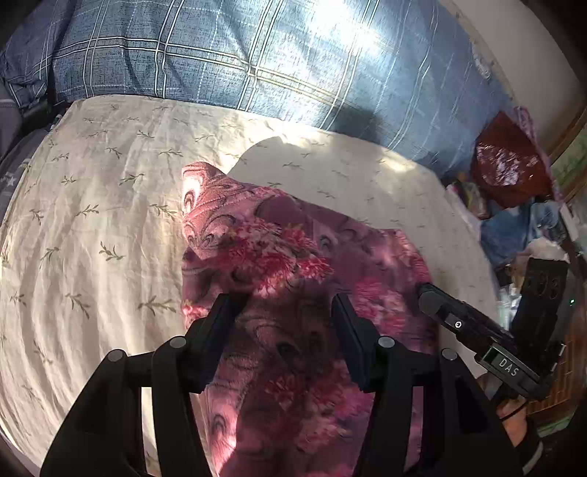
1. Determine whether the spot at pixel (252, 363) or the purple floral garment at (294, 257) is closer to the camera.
the spot at pixel (252, 363)
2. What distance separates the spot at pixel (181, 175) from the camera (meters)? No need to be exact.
around 0.18 m
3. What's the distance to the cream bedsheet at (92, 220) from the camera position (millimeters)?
around 129 mm
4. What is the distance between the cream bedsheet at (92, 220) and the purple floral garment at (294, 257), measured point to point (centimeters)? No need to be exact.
around 16 cm
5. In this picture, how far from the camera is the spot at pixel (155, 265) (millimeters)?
around 137 mm
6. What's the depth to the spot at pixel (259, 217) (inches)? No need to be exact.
around 5 in
